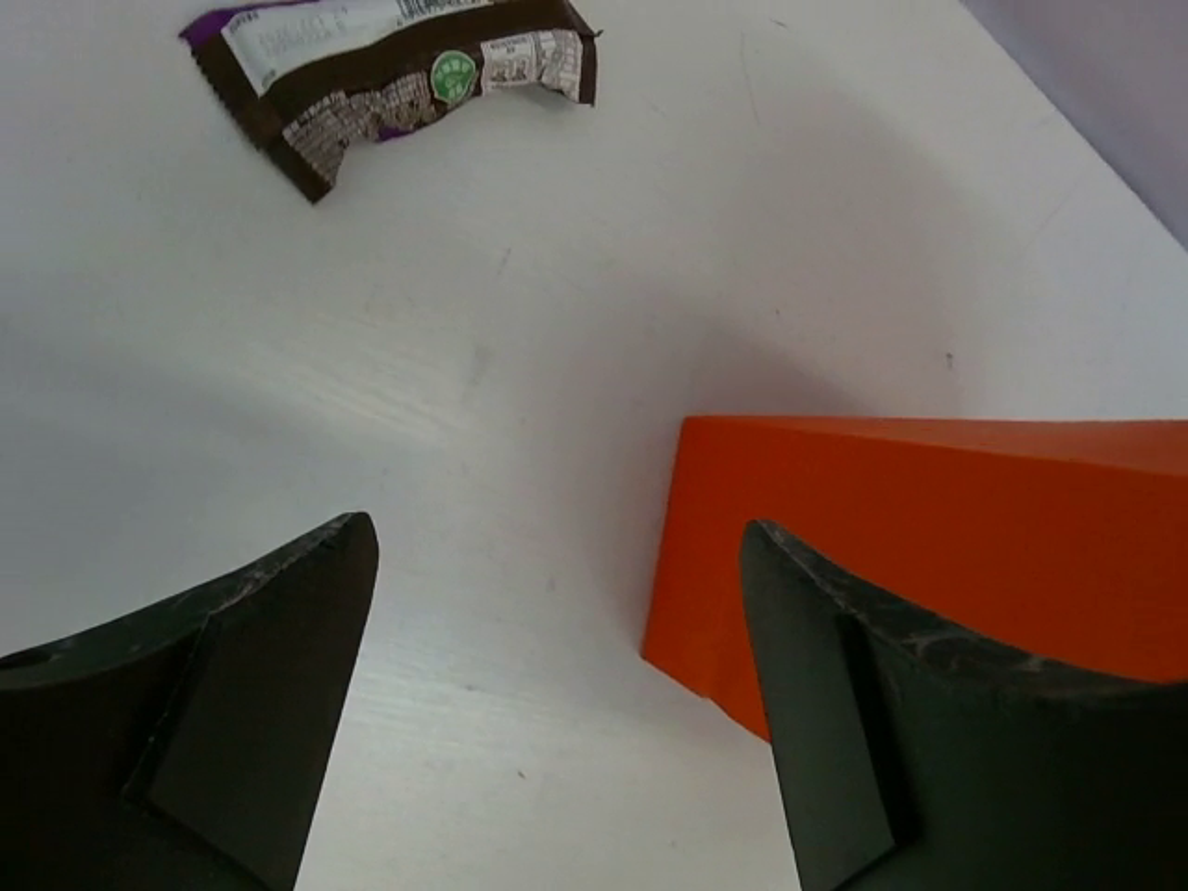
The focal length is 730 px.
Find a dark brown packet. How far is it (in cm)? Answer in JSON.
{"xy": [390, 75], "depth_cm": 23.4}
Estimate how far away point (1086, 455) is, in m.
0.190
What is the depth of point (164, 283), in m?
0.231
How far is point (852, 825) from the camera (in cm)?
8.8
